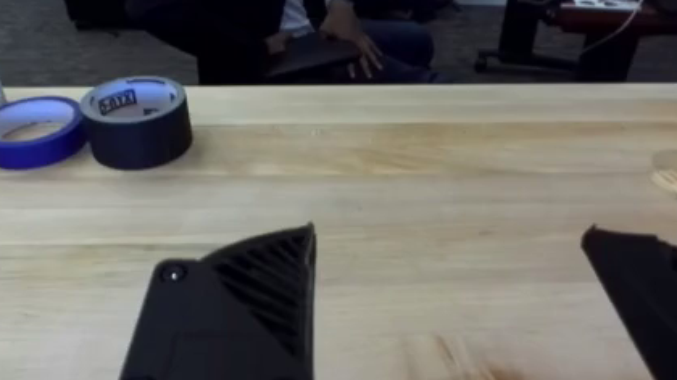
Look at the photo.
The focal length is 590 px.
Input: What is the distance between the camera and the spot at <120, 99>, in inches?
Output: ~22.3 inches.
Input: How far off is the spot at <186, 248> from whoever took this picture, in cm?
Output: ~44.0 centimeters.
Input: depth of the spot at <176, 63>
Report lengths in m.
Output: ~2.505 meters.
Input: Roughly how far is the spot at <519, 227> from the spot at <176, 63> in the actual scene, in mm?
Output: ~2276 millimeters.
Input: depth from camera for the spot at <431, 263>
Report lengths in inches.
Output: ~17.0 inches.
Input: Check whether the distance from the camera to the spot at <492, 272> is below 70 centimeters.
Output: Yes.
